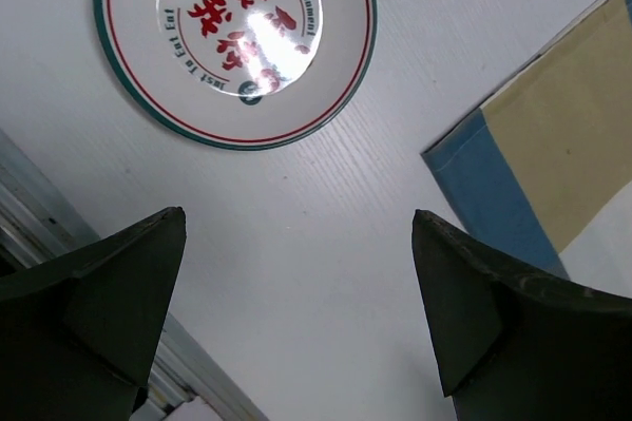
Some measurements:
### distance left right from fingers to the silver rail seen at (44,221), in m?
For the silver rail seen at (44,221): 0.187 m to the left.

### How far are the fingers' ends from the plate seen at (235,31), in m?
I estimate 0.212 m.

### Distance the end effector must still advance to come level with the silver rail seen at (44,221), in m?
Around 0.077 m forward.

